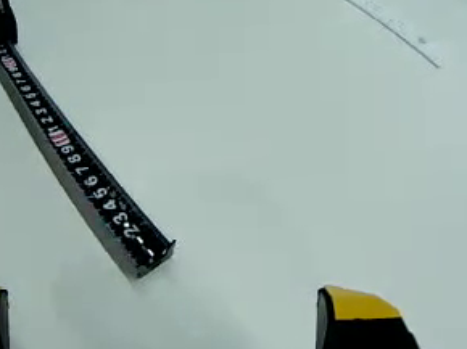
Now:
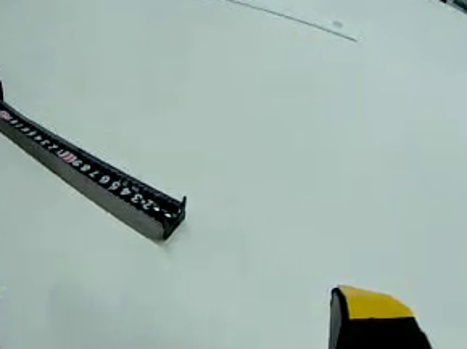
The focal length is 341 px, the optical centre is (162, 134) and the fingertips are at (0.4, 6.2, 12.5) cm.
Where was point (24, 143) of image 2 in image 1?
[20, 106]
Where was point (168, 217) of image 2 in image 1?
[151, 255]
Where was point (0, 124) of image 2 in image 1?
[2, 74]
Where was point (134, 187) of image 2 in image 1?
[121, 202]
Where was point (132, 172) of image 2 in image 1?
[122, 185]
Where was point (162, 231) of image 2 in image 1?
[140, 270]
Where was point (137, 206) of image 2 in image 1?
[118, 231]
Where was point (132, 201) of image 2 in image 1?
[114, 222]
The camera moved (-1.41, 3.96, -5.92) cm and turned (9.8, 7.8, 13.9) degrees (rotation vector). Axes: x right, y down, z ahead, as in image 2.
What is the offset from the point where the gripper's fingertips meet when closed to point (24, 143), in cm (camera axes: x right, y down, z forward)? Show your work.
Match in image 1: (20, 106)
Lens distortion: noticeable, but triangulation still works here
Without the rotation = (20, 106) rotated by (-9.8, -7.8, -13.9) degrees = (-35, 208)
Disparity in y = 208 - 143 = 65 px
Pixels from centre = 208 - 134 = 74 px
Depth = (focal length · move down - pixels from centre · move ahead) / disparity = (341 · 3.96 - 74 · (-5.92)) / 65 = (1350.36 - (-438.08)) / 65 = 1788.44 / 65 = 27.5 cm
Right of the camera ≈ -11.8 cm
Down from the camera ≈ 0.8 cm
Offset = (right, down, depth) - fingertips = (-11.8, 0.8, 27.5) - (0.4, 6.2, 12.5) = (-12.2, -5.4, 15.0) cm
Between the fingers? no
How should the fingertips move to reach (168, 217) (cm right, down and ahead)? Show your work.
Match in image 1: (151, 255)
Lens distortion: small
Without the rotation = (151, 255) rotated by (-9.8, -7.8, -13.9) degrees = (141, 331)
Disparity in y = 331 - 217 = 114 px
Pixels from centre = 331 - 134 = 197 px
Depth = (focal length · move down - pixels from centre · move ahead) / disparity = (341 · 3.96 - 197 · (-5.92)) / 114 = (1350.36 - (-1166.24)) / 114 = 2516.6 / 114 = 22.1 cm
Right of the camera = (x - centre x) · depth / focal length = (168 - 162) · 22.1 / 341 = 0.4 cm
Down from the camera = (y - centre y) · depth / focal length = (217 - 134) · 22.1 / 341 = 5.4 cm
Offset = (right, down, depth) - fingertips = (0.4, 5.4, 22.1) - (0.4, 6.2, 12.5) = (0.0, -0.8, 9.6) cm
Between the fingers? no
